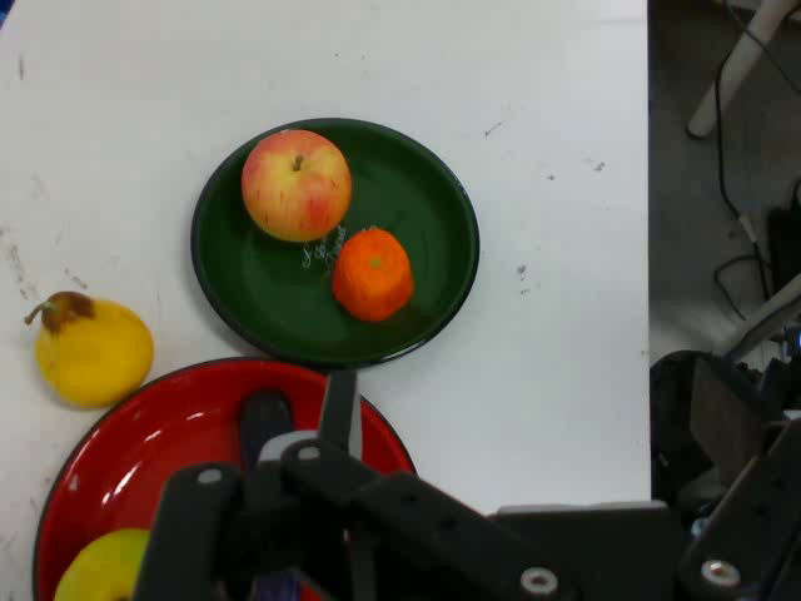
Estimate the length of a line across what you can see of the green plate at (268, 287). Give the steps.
Physical size ≈ 21.9 cm
Edges: (192, 243), (478, 243)
Size in the image = 478 − 192 = 286 px
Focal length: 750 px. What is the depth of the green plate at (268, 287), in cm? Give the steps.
Distance from the camera = focal length × physical size ÷ size in the image = 750 × 21.9 ÷ 286 = 57.4 cm
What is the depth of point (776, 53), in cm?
156.6
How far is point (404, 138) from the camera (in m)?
0.64
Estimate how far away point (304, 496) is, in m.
0.13
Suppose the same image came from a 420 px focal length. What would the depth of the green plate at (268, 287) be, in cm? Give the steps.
Distance from the camera = focal length × physical size ÷ size in the image = 420 × 21.9 ÷ 286 = 32.2 cm
